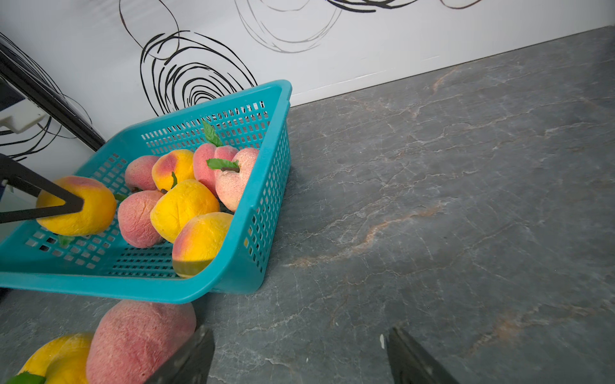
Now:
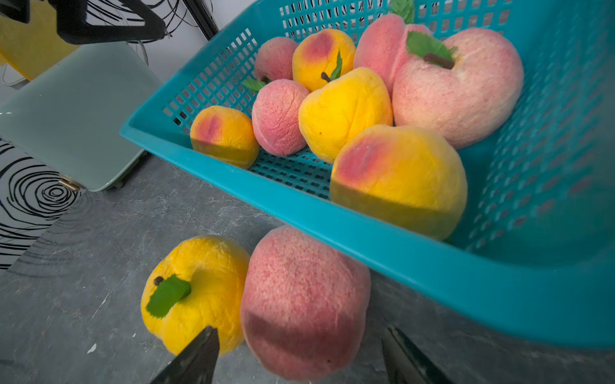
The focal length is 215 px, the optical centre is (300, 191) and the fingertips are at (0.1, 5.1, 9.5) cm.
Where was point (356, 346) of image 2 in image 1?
[166, 358]
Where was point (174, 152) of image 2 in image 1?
[37, 280]
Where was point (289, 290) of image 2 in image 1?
[113, 338]
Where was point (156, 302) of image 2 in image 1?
out of view
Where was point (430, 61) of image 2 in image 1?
[227, 170]
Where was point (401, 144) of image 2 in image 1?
[196, 227]
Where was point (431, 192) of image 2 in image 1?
[212, 248]
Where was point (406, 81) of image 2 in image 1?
[217, 183]
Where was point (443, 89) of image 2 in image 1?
[233, 184]
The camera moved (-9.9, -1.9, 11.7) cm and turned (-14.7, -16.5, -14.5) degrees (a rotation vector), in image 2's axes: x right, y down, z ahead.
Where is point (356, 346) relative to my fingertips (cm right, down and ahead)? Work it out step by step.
In image 1: (166, 358)
Lens distortion: small
Corrected for the turn = (166, 358) rotated by (14.7, 16.5, 14.5) degrees = (229, 247)
Disparity in x = 229 − 356 = -127 px
Pixels from centre = 229 − 300 = -71 px
Depth = (focal length × move right − pixels from centre × move ahead) ÷ disparity = (215 × (-9.9) − (-71) × 11.7) ÷ (-127) = (-2128.5 − (-830.7)) ÷ (-127) = -1297.8 ÷ (-127) = 10.2 cm
Right of the camera ≈ 2.6 cm
Down from the camera ≈ 6.9 cm
From the fingertips = (right, down, depth) − fingertips = (2.6, 6.9, 10.2) − (0.1, 5.1, 9.5) = (2.5, 1.8, 0.7) cm
Between the fingers? no
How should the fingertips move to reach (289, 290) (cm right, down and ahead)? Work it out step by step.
In image 1: (113, 338)
Lens distortion: small
Corrected for the turn = (113, 338) rotated by (14.7, 16.5, 14.5) degrees = (197, 221)
Disparity in x = 197 − 289 = -92 px
Pixels from centre = 197 − 300 = -103 px
Depth = (focal length × move right − pixels from centre × move ahead) ÷ disparity = (215 × (-9.9) − (-103) × 11.7) ÷ (-92) = (-2128.5 − (-1205.1)) ÷ (-92) = -923.4 ÷ (-92) = 10.0 cm
Right of the camera ≈ -0.5 cm
Down from the camera ≈ 4.3 cm
From the fingertips = (right, down, depth) − fingertips = (-0.5, 4.3, 10.0) − (0.1, 5.1, 9.5) = (-0.6, -0.8, 0.5) cm
Between the fingers? maybe
